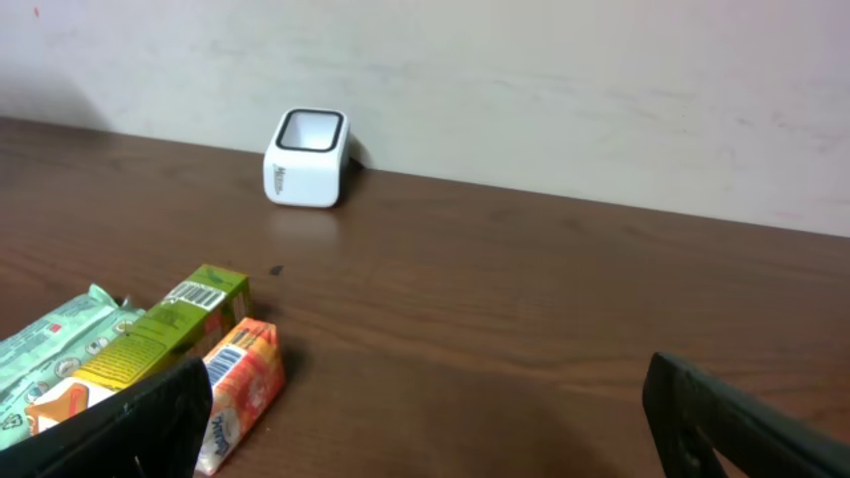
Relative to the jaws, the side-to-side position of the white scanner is 132 millimeters to the left.
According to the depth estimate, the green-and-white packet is 265 millimeters from the camera.
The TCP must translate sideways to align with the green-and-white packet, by 225 millimeters to the left.
